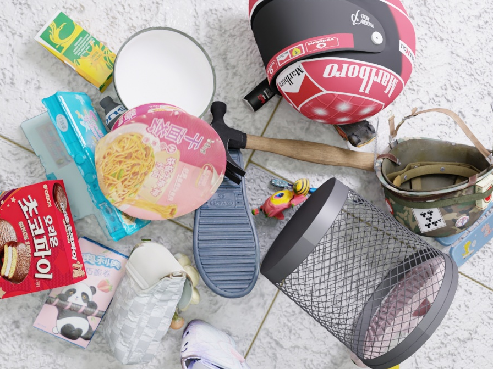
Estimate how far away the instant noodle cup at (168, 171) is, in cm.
73.1
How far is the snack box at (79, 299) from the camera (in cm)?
78.9
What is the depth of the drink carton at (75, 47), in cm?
77.7
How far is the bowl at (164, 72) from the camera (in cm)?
78.2
